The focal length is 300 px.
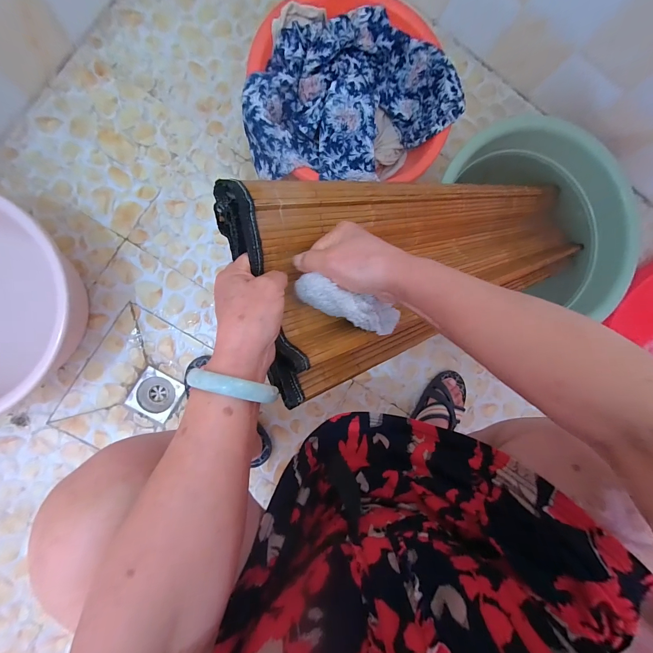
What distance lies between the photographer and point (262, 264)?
302 millimetres

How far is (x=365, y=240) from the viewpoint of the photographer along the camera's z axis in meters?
0.282

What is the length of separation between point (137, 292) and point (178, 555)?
0.593 m

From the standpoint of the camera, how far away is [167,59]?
0.630 m

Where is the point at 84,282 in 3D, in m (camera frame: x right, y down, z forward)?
(-0.495, -0.090, 0.610)

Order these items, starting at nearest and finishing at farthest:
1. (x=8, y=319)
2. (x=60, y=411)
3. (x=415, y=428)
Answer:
(x=415, y=428), (x=60, y=411), (x=8, y=319)

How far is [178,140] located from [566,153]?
0.825m

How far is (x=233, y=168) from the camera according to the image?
2.182ft

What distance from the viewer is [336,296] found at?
0.949ft

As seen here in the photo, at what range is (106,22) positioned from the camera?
620 mm

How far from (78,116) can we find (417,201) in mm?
712

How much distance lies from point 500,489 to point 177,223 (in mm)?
721

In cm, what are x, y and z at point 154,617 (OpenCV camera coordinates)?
(-9.9, 16.8, 17.2)

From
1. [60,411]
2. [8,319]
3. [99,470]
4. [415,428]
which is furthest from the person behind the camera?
[8,319]

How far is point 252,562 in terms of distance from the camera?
0.971 ft

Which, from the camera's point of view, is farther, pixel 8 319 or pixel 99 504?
pixel 8 319

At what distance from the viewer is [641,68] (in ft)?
1.797

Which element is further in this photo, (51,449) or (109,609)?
(51,449)

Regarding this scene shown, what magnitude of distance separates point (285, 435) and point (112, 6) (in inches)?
38.60

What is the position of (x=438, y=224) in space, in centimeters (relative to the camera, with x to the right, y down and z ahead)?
(18.0, -16.3, 47.8)

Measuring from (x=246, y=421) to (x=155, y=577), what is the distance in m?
0.101

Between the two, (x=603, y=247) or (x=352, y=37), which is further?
(x=603, y=247)

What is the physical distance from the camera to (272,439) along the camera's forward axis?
68.4 cm
